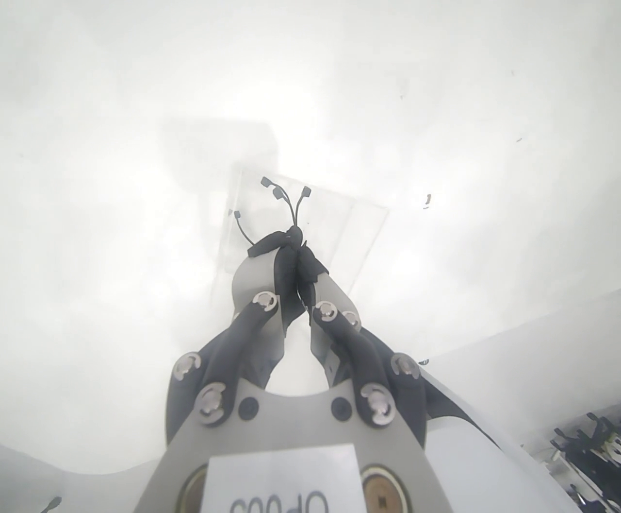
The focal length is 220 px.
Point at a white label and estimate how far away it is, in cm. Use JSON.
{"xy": [313, 480], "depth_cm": 4.7}
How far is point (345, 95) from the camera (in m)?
0.137
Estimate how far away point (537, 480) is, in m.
0.227
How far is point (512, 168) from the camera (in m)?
0.175
